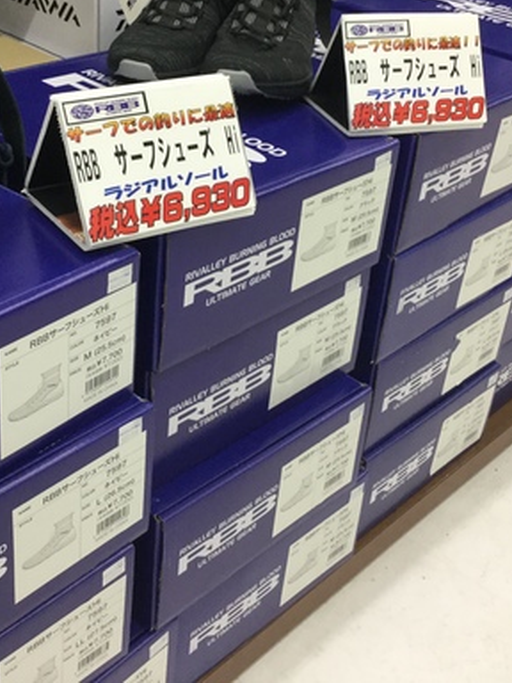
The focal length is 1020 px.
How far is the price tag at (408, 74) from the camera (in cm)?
91.6
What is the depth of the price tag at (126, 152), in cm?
71.3
